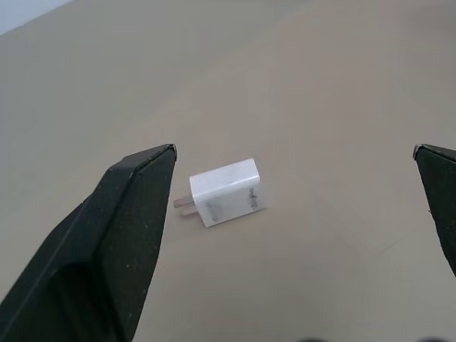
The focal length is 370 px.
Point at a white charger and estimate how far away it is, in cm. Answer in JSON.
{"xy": [226, 193], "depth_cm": 21.5}
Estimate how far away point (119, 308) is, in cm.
6.5
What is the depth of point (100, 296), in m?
0.061
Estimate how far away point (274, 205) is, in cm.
23.6
